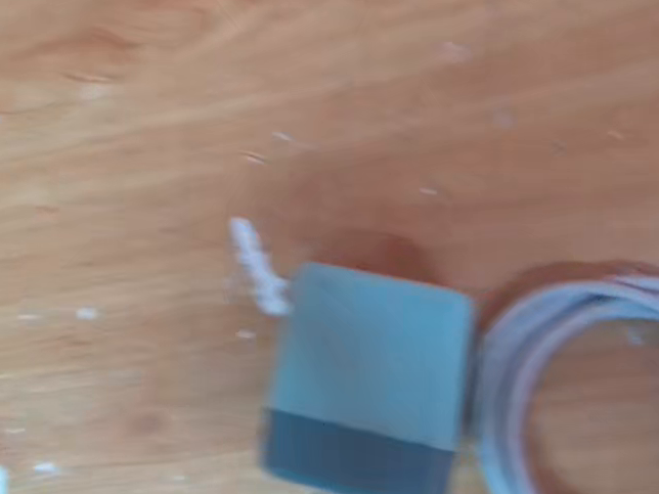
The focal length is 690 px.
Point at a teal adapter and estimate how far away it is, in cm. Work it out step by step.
Position in the image: (366, 403)
Edge pixels: (273, 371), (466, 408)
Size in the image = √((466 − 273)² + (408 − 371)²) = 197 px
Real size ≈ 4.2 cm
Distance = focal length × real size ÷ size in the image = 690 × 4.2 ÷ 197 = 14.7 cm
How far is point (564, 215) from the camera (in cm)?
17.1
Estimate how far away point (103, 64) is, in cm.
20.2
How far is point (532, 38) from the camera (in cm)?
18.0
